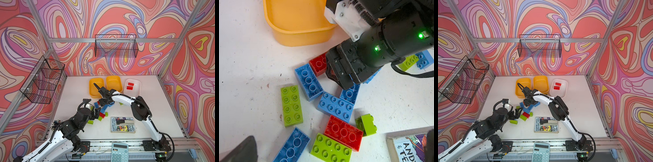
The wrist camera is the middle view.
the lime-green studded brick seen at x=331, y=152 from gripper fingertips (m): 0.173
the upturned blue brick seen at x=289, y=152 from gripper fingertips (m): 0.174
